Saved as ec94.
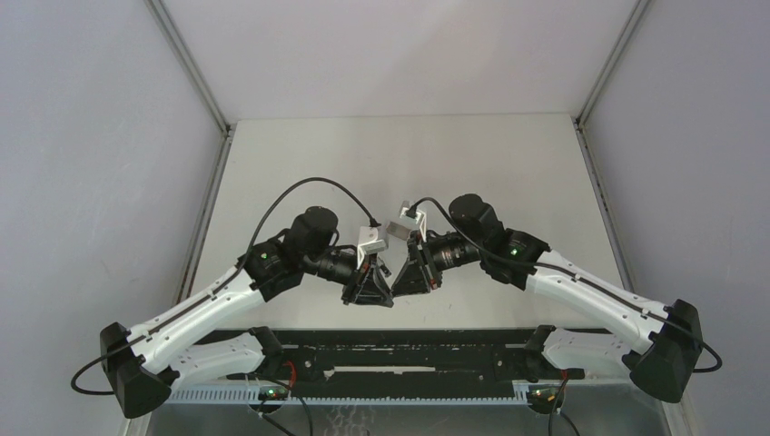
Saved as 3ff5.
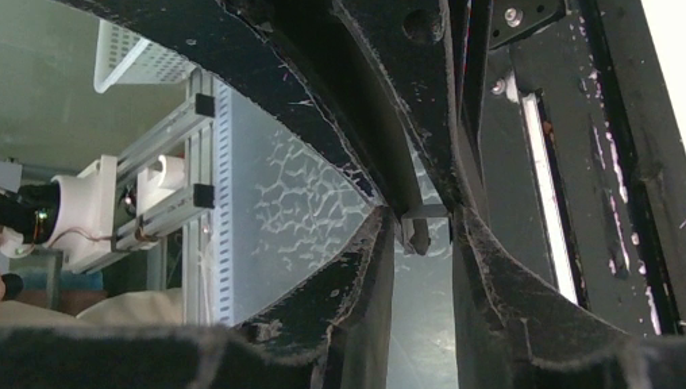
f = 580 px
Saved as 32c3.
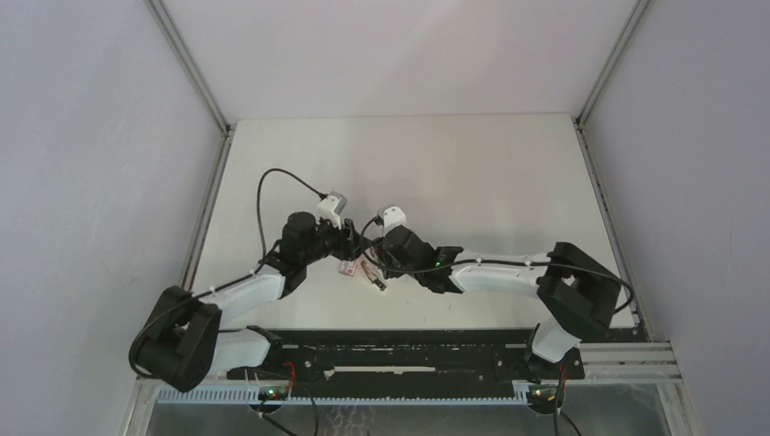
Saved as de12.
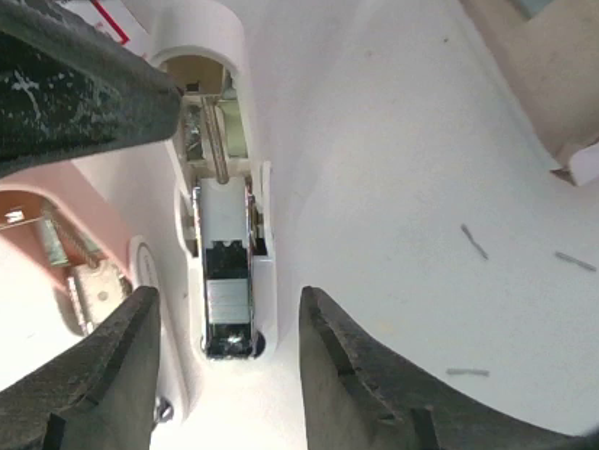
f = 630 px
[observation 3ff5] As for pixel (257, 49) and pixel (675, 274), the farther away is pixel (675, 274).
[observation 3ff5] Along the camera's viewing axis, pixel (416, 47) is 10.9 cm out.
